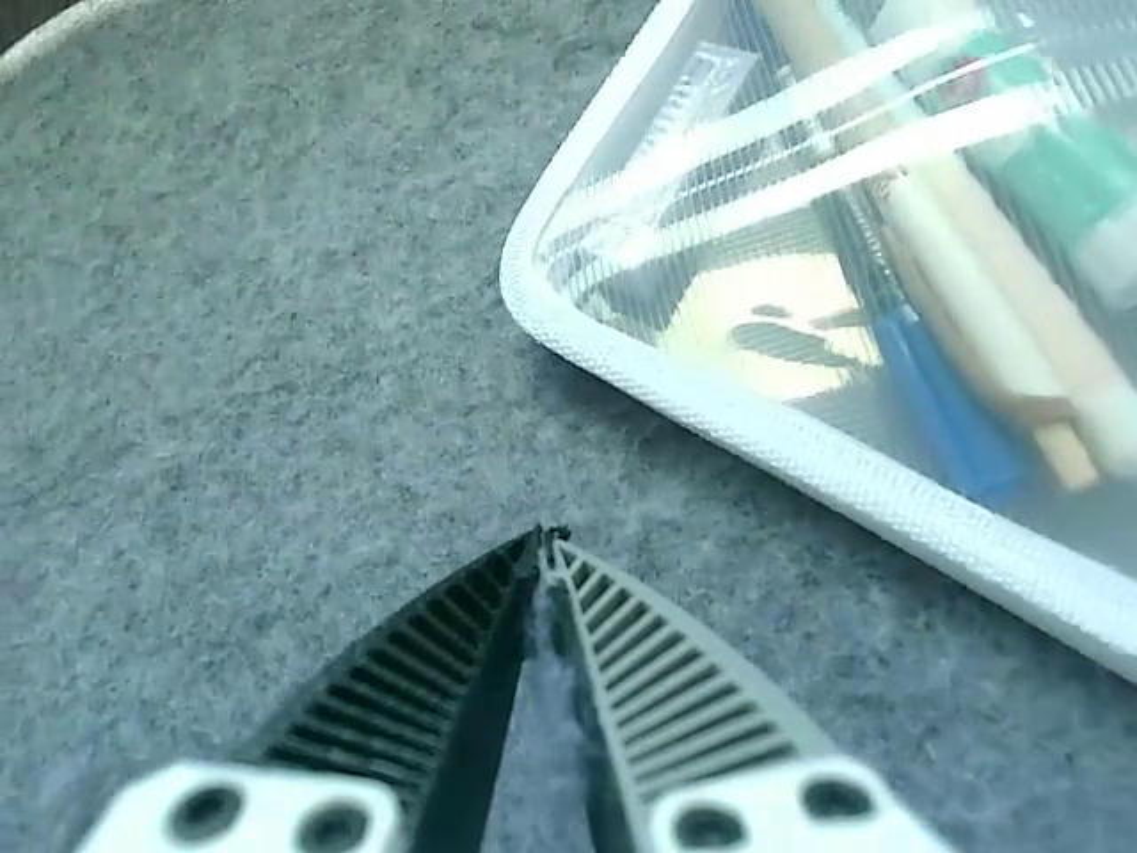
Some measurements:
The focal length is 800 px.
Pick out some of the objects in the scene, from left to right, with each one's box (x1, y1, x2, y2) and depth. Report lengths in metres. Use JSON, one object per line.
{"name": "wooden stick", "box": [755, 0, 1137, 478], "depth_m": 0.195}
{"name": "blue plastic tool", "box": [872, 306, 1027, 508], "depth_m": 0.152}
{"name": "green tube", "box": [908, 28, 1137, 311], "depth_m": 0.162}

